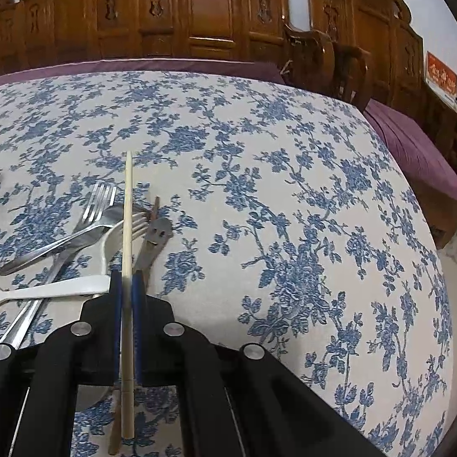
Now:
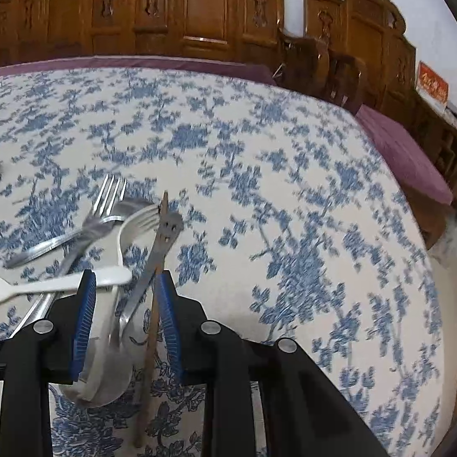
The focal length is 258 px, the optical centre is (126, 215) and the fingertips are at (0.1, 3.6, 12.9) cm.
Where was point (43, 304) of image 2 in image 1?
[30, 310]
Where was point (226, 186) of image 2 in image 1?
[221, 189]
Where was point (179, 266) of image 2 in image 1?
[165, 274]
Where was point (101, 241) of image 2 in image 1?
[89, 248]
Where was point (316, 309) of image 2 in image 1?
[313, 320]
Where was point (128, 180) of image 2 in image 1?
[121, 186]
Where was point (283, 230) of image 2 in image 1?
[280, 235]
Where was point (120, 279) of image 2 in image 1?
[101, 288]
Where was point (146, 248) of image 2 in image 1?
[133, 256]
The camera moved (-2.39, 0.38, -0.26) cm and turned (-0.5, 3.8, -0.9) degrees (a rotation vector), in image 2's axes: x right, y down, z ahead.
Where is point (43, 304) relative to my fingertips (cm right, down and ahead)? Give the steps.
Match in image 1: (30, 310)
Lens distortion: too large to triangulate
Depth by eye ≈ 17.4 cm
Right of the camera ≈ -6.1 cm
Down from the camera ≈ 6.5 cm
Offset = (right, down, depth) - fingertips = (-6.1, 6.5, 17.4) - (0.1, 3.6, 12.9) = (-6.2, 2.9, 4.5) cm
Would the fingertips close on that exact spot? no
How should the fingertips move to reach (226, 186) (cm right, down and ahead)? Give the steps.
Match in image 1: (221, 189)
Lens distortion: small
With the camera's turn undone = (221, 189) rotated by (0.5, -3.8, 0.9) degrees = (202, 189)
Disparity in x = 202 - 226 = -24 px
Pixels from centre = 202 - 126 = 76 px
Depth = (focal length * move right - pixels from centre * move ahead) / disparity = (258 * (-2.39) - 76 * (-0.26)) / (-24) = (-616.62 - (-19.76)) / (-24) = -596.86 / (-24) = 24.9 cm
Right of the camera ≈ 10.2 cm
Down from the camera ≈ -3.0 cm
Offset = (right, down, depth) - fingertips = (10.2, -3.0, 24.9) - (0.1, 3.6, 12.9) = (10.1, -6.6, 12.0) cm
Would the fingertips close on that exact spot? no
